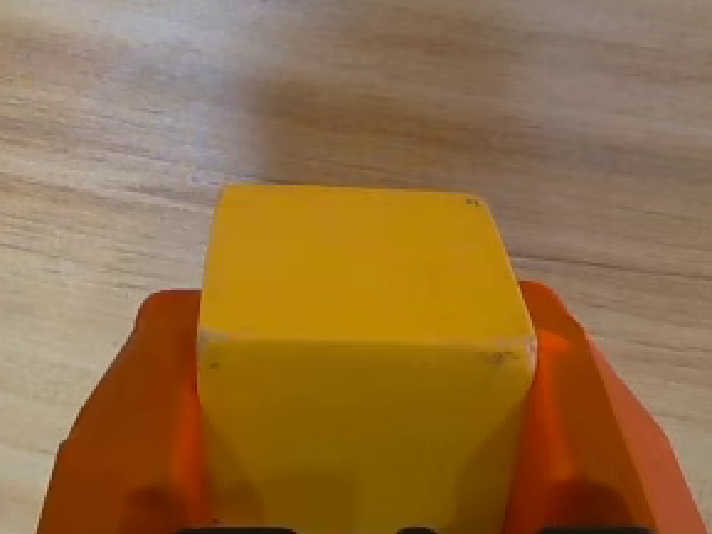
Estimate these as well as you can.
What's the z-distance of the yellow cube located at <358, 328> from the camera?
0.114 m

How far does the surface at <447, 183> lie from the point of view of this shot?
0.187 m

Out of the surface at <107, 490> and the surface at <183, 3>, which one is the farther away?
the surface at <183, 3>

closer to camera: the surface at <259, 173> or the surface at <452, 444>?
the surface at <452, 444>

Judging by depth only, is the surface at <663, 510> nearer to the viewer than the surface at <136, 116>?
yes

